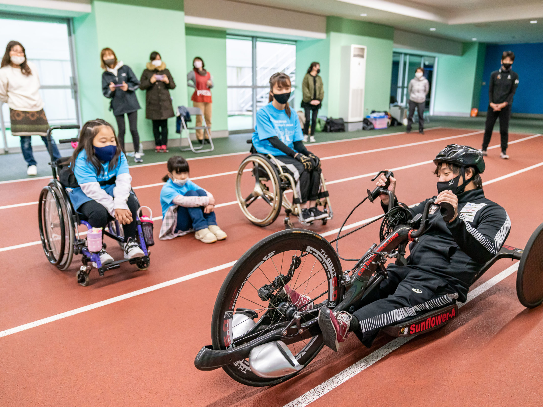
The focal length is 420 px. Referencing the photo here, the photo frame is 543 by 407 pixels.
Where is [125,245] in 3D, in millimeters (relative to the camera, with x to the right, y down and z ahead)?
(-1003, 291, 2915)

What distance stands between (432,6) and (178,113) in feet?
25.2

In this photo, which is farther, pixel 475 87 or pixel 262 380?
pixel 475 87

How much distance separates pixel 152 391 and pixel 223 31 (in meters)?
9.27

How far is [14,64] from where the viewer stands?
5.54 m

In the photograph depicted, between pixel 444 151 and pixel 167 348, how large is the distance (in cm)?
180

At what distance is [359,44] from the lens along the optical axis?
1180 centimetres

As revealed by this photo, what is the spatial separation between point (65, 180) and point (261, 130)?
1.74 m

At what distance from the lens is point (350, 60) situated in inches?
441

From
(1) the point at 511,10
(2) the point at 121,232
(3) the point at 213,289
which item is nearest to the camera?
(3) the point at 213,289

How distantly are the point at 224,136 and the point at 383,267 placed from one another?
28.3 feet

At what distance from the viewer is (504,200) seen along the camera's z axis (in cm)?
492

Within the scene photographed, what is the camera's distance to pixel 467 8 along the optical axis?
37.9 feet

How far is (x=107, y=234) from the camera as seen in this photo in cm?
297

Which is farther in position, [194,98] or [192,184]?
[194,98]

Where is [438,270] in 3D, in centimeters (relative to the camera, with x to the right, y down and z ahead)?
(88, 35, 222)

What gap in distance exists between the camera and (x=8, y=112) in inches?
331

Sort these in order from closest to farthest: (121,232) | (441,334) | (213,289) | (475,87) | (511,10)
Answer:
(441,334), (213,289), (121,232), (511,10), (475,87)

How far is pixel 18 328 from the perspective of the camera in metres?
2.36

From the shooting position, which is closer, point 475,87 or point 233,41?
point 233,41

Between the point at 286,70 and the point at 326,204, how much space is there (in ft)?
32.8

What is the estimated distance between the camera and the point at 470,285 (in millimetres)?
2253

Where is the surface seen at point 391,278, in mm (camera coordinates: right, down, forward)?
(656, 412, 2297)
